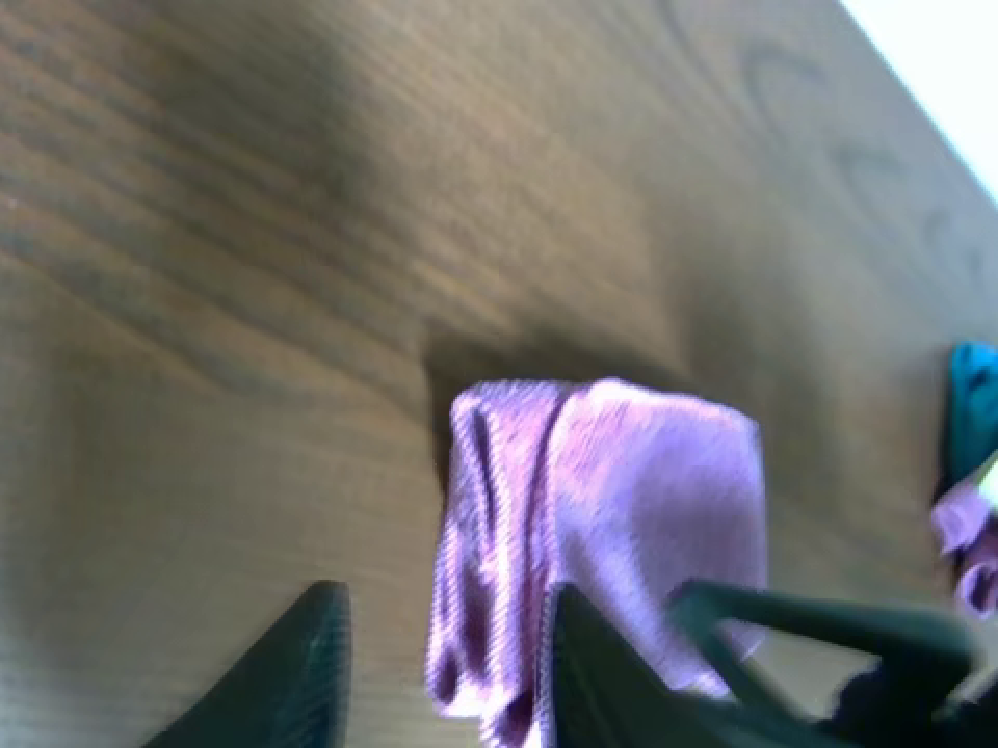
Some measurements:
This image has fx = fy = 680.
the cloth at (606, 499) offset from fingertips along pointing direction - 10.9 cm
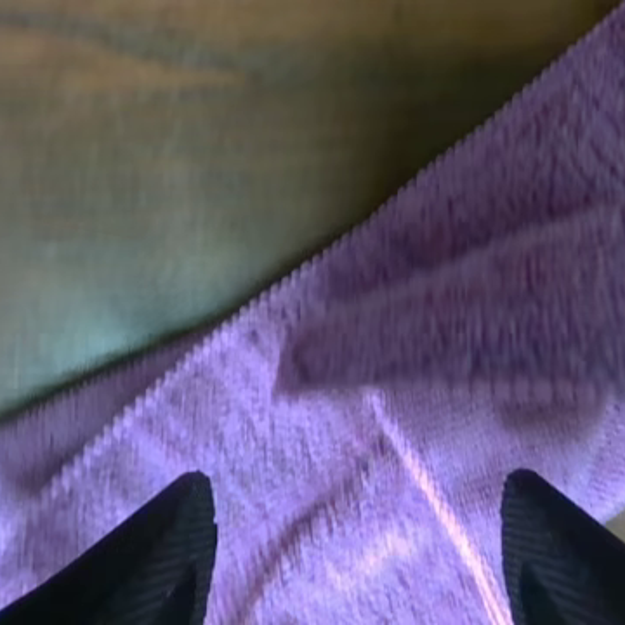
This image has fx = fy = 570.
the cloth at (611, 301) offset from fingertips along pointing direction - 0.8 cm
